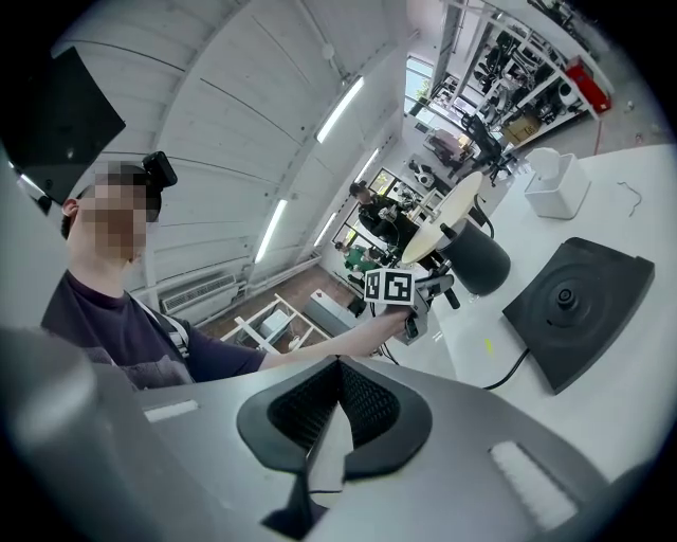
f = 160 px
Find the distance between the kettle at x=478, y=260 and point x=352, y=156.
approximately 4.41 metres
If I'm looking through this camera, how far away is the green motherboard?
I can't spot any green motherboard.
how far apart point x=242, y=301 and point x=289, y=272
approximately 1.67 metres
